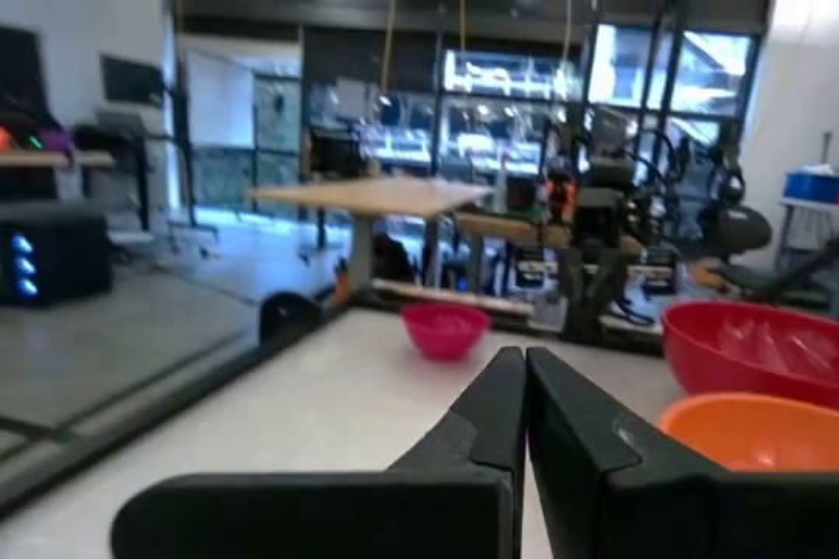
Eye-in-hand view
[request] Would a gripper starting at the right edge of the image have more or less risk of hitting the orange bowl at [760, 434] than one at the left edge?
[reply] more
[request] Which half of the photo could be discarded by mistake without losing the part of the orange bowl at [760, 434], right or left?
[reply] left
